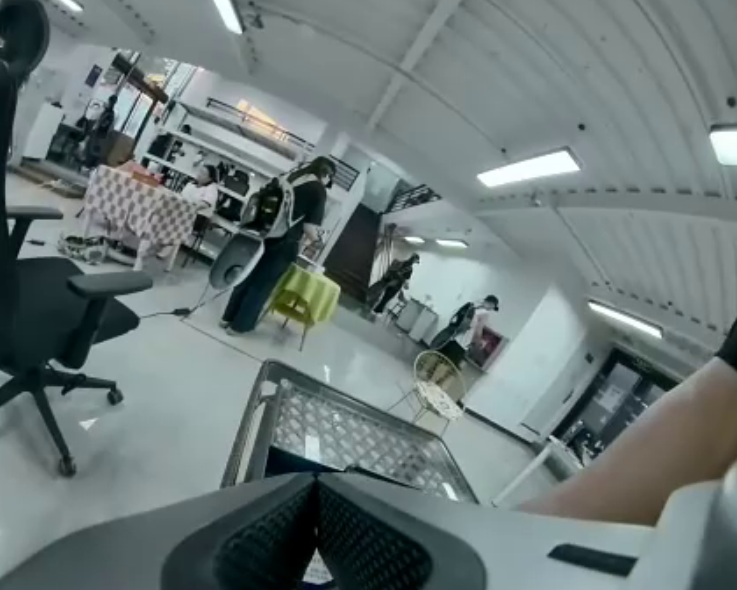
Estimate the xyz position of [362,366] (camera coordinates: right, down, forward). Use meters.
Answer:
(-0.059, 0.817, 2.990)

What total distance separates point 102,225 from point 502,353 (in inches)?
214.26

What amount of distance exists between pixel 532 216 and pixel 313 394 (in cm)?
383.9

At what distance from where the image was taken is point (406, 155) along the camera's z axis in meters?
3.737

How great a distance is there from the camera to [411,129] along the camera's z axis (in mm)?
3282

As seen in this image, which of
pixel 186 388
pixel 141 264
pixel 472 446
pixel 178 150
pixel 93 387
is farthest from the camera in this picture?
pixel 178 150

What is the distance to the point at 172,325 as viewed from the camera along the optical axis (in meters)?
1.489

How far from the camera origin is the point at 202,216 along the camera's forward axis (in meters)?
2.630

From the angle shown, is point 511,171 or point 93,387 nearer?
point 93,387

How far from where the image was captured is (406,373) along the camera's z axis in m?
3.790

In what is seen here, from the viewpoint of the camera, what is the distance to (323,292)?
7.095 feet

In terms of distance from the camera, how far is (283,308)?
2.236m

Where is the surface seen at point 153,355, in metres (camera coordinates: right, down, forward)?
(-1.169, 0.299, 1.131)

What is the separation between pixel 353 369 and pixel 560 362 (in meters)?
3.612

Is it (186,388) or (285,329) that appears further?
(285,329)

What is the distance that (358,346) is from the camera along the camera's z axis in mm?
3572

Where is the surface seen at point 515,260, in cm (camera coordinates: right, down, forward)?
(252.7, -63.7, 448.9)

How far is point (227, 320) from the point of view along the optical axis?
1870 millimetres

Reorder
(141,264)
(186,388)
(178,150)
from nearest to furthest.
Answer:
(186,388)
(141,264)
(178,150)

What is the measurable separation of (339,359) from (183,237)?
2.003 metres

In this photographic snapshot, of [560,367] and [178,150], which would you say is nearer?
[178,150]

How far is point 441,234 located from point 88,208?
18.560 feet

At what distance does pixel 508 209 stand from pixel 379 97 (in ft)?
6.854
